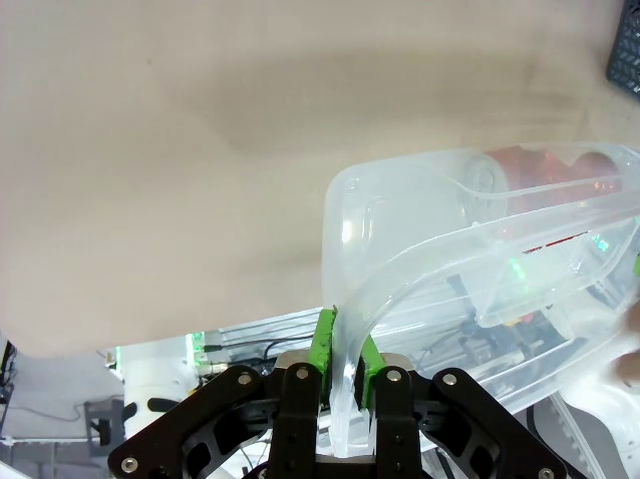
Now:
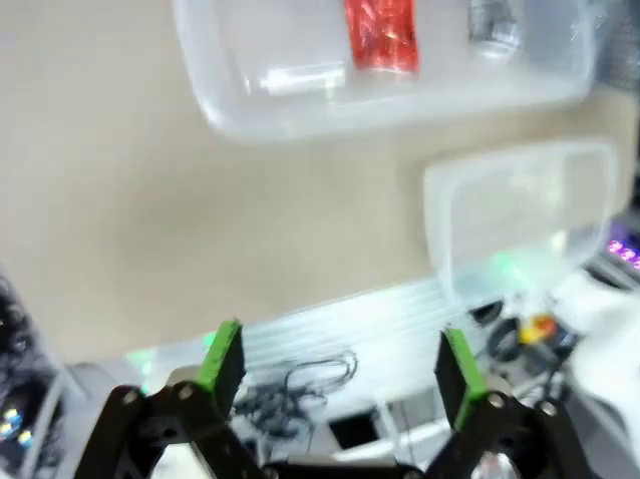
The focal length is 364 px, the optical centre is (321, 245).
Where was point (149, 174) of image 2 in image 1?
[143, 149]
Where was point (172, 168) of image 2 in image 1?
[177, 143]
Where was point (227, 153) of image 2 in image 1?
[260, 129]
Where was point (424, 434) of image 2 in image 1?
hidden
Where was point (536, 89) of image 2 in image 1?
[604, 105]
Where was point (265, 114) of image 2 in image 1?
[323, 83]
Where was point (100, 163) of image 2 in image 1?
[70, 130]
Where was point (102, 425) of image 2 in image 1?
on the gripper
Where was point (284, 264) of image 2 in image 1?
[306, 262]
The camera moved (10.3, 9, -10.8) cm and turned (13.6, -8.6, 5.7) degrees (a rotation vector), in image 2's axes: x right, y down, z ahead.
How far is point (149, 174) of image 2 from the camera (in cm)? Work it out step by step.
Same point in image 1: (143, 149)
Lens distortion: too large to triangulate
Depth: about 41.5 cm
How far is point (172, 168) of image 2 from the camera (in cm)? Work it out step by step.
Same point in image 1: (177, 143)
Lens distortion: too large to triangulate
Depth: about 41.8 cm
